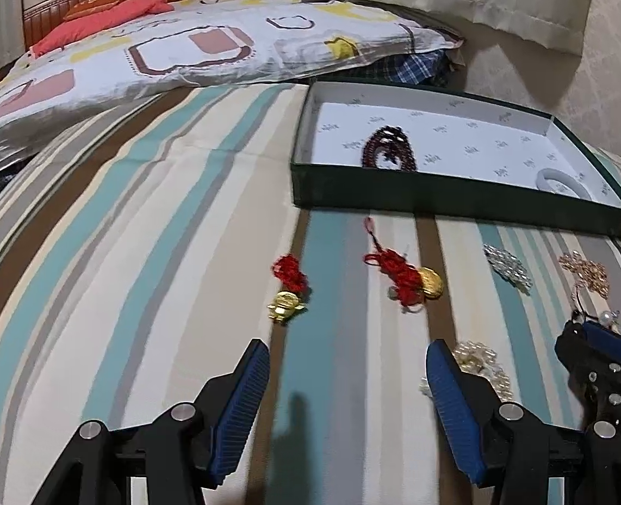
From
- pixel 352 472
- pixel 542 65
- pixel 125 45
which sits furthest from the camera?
pixel 542 65

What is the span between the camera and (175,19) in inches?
36.29

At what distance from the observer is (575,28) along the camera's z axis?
1.616 ft

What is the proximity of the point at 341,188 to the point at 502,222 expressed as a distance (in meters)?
0.129

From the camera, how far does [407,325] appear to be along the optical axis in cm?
16.8

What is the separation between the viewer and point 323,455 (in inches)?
4.81

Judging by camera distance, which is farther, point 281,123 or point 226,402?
point 281,123

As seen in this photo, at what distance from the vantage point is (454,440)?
75 millimetres

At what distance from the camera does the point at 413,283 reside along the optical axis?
0.179 m

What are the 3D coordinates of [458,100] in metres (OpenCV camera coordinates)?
(0.175, -0.188, 0.350)

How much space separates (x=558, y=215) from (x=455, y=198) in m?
0.098

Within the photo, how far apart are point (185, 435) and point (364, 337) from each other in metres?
0.112

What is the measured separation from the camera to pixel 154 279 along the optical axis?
0.187 meters

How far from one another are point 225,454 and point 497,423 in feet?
0.219

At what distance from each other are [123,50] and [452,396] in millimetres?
781

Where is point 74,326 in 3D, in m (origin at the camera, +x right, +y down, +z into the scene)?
(-0.144, 0.042, 0.161)

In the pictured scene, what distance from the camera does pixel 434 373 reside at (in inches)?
4.07

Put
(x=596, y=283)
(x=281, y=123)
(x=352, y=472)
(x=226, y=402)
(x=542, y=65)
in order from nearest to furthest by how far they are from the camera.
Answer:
(x=226, y=402) < (x=352, y=472) < (x=596, y=283) < (x=281, y=123) < (x=542, y=65)

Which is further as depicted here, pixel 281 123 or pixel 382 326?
pixel 281 123

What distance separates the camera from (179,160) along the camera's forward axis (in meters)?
0.279

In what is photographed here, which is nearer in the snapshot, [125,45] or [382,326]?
[382,326]

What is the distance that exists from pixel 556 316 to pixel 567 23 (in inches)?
32.70

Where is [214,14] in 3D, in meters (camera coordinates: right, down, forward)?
(-0.333, -0.762, 0.851)
